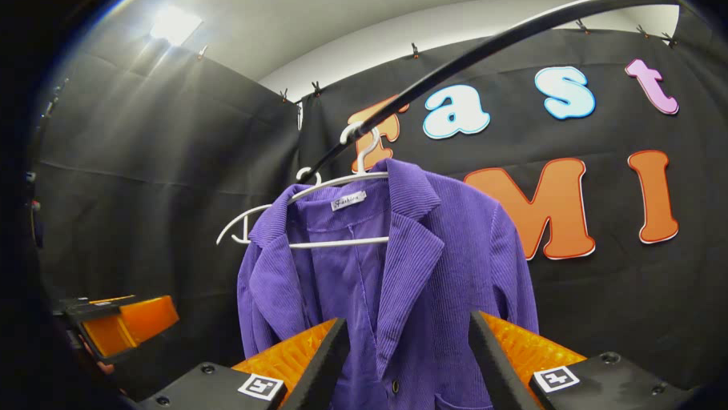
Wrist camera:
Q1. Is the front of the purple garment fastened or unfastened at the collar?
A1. Unfastened at the collar

Q2. what is distance between pixel <193, 124> and the purple jacket at <431, 299>
A2. around 0.98 m

Q3. Judge whether pixel <606, 275> lies more than 0.2 m away from the camera.
A3. yes

Q4. Estimate the distance from the camera to the purple jacket at <431, 299>.
A4. around 0.30 m

Q5. When you look at this photo, can you tell me which of the two, pixel <278, 142> or the black rail at <495, 47>, is positioned farther away from the camera that took it?
A5. pixel <278, 142>

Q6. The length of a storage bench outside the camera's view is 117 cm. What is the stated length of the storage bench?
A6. The stated length of the storage bench is 117 cm.

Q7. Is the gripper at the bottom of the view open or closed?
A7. Open

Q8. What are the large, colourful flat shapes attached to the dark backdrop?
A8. Decorative letters

